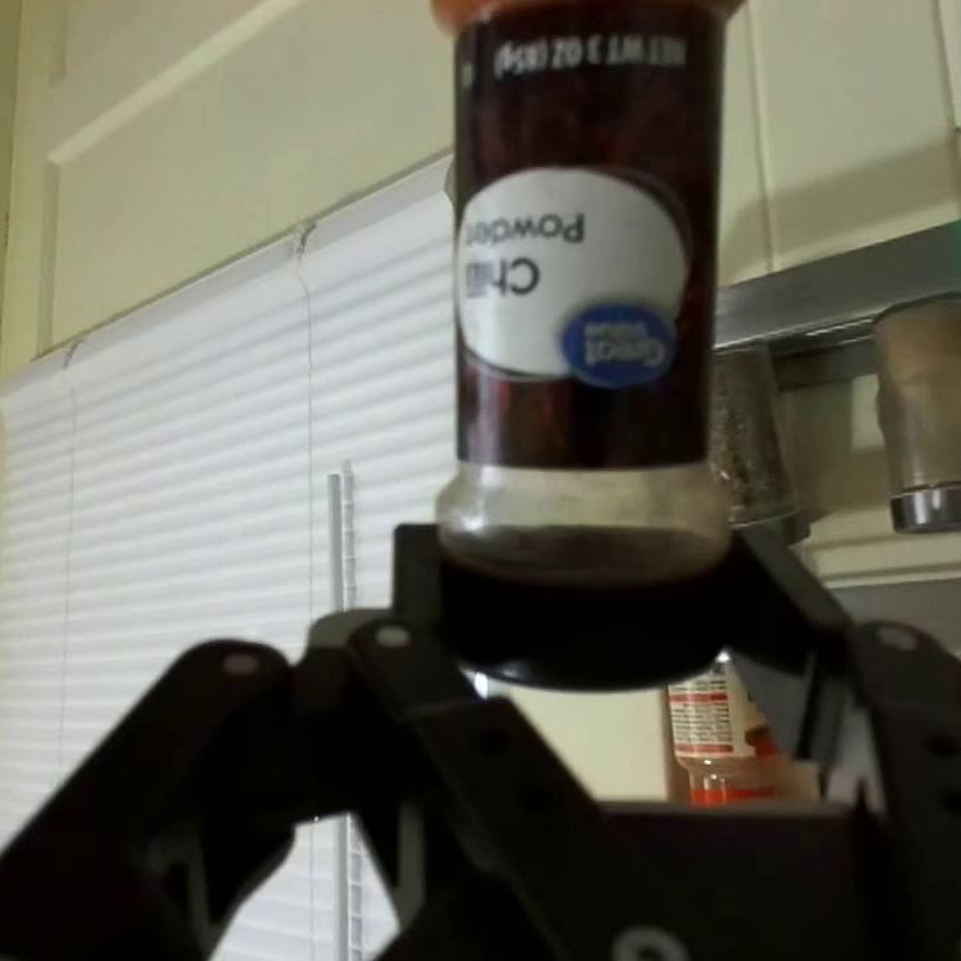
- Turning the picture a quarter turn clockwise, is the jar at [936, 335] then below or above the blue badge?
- below
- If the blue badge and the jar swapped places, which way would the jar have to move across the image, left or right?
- left
